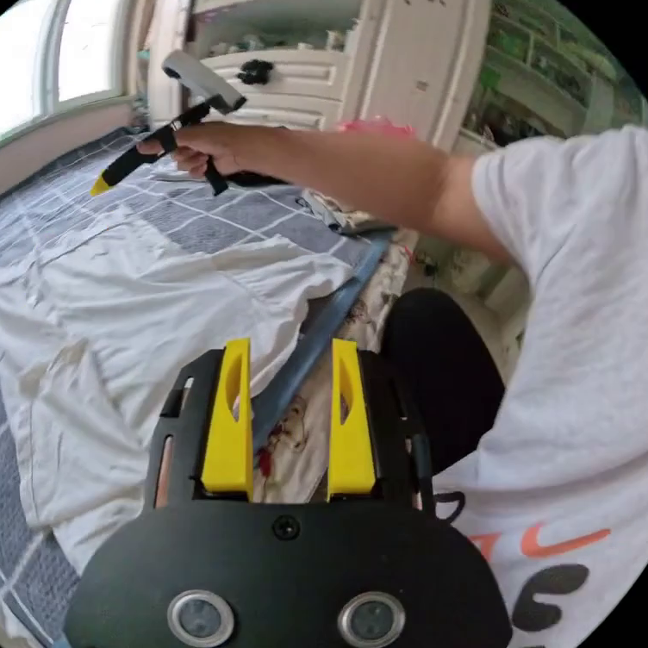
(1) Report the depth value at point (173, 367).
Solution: Around 26.8cm
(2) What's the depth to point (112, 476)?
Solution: Around 15.3cm
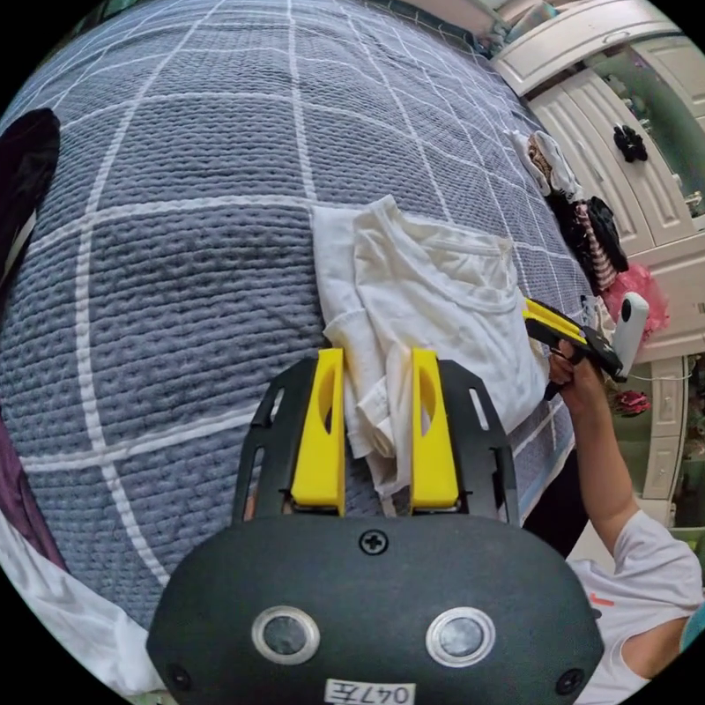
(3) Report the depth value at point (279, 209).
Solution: Around 19.5cm
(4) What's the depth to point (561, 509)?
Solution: Around 38.4cm
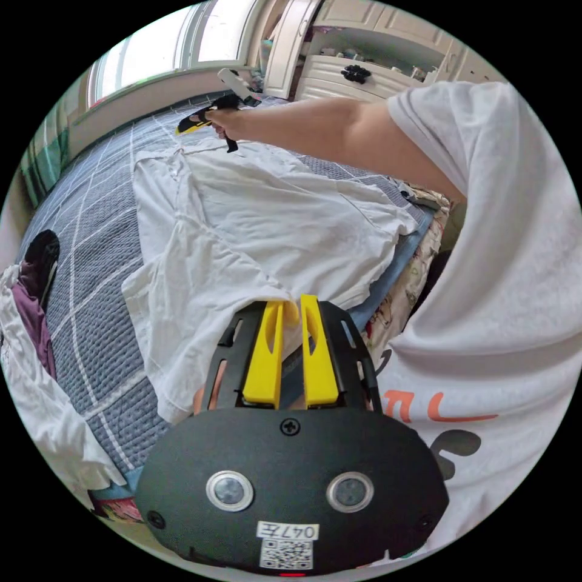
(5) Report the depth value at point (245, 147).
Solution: Around 44.1cm
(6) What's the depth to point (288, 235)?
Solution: Around 27.8cm
